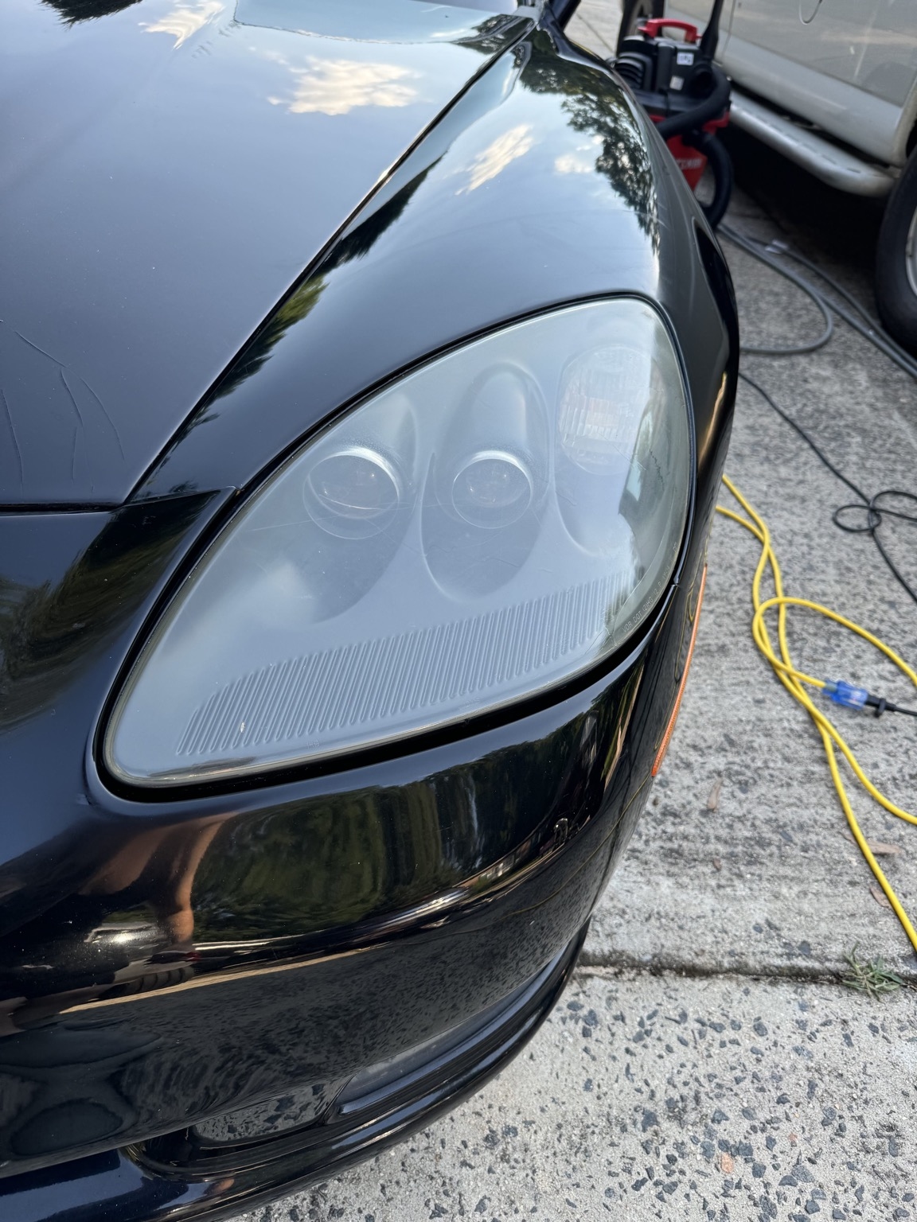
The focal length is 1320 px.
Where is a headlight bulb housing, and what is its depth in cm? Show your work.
Pixel: (426, 556)
Edges: (113, 771), (680, 380)
Apparent size = sqrt((680 - 113)^2 + (771 - 380)^2) = 689 px
Real size ≈ 54.0 cm
Distance = focal length * real size / apparent size = 1320 * 54.0 / 689 = 103.5 cm
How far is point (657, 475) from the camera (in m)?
1.113
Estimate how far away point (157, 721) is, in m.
0.948
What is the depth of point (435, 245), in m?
1.155
